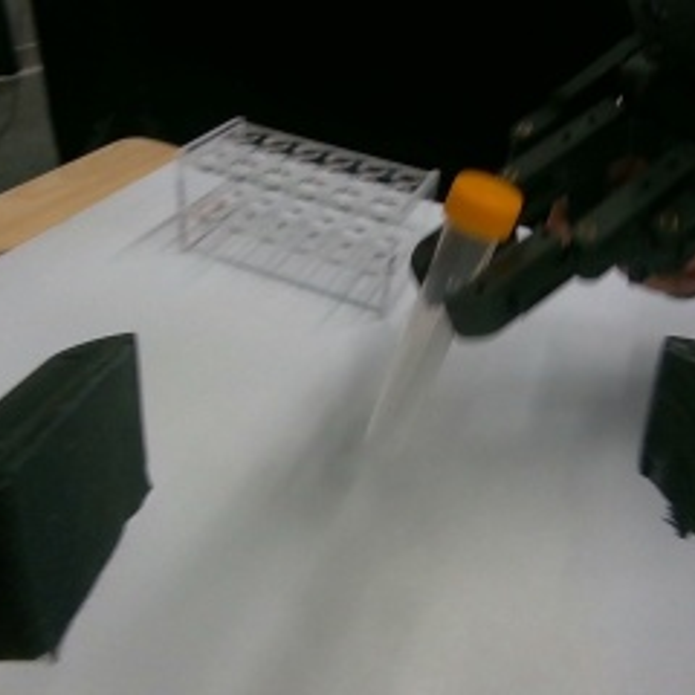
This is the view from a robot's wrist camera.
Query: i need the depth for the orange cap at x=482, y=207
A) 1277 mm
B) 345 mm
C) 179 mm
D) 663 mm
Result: C
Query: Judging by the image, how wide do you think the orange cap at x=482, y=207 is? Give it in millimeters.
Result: 20 mm
